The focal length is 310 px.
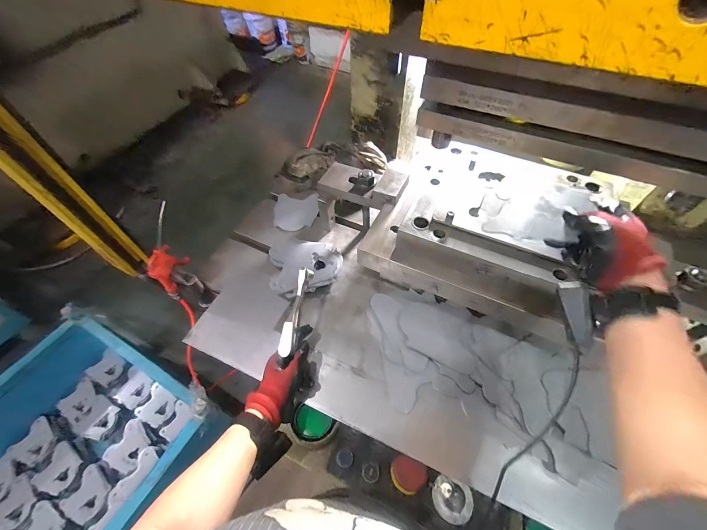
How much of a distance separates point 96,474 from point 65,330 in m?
0.54

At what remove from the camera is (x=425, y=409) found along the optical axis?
0.54 meters

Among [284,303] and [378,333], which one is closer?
[378,333]

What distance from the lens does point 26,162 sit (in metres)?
0.42

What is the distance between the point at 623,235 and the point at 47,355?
169.8 centimetres

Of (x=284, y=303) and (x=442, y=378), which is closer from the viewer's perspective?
(x=442, y=378)

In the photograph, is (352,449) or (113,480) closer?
(352,449)

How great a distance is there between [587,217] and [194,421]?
1176 millimetres

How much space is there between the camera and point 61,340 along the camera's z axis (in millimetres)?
1167

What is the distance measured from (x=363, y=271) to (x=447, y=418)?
1.144ft

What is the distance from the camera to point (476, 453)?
50.9 cm

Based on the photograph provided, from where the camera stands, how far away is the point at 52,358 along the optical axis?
115.9 centimetres

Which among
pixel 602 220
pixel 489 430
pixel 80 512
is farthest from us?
pixel 80 512

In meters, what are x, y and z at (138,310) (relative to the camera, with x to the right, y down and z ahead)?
(-1.135, 0.240, 1.612)

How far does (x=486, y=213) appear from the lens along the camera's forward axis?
20.60 inches

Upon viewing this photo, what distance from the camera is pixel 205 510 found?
0.36 m

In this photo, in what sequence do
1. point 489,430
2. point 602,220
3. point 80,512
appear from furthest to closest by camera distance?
point 80,512 → point 489,430 → point 602,220

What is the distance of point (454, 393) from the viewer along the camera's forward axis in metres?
0.53

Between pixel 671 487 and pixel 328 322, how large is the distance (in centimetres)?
49.1

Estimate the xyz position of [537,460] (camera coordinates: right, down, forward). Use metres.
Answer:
(0.294, 0.313, 0.487)

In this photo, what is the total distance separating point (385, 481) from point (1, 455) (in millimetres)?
1495

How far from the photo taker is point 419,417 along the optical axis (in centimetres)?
53.4

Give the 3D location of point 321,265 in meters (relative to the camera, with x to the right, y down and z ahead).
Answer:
(-0.070, 0.002, 0.674)
